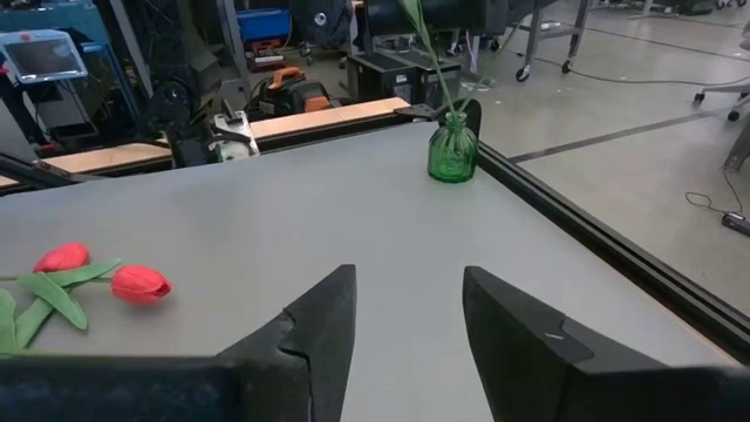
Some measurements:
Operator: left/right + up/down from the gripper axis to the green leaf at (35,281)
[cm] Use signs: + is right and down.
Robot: (-31.7, 12.0)
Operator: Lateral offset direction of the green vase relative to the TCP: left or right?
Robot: right
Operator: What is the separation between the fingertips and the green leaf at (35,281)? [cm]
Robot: 39.2
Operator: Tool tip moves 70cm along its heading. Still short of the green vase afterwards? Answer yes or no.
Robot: no
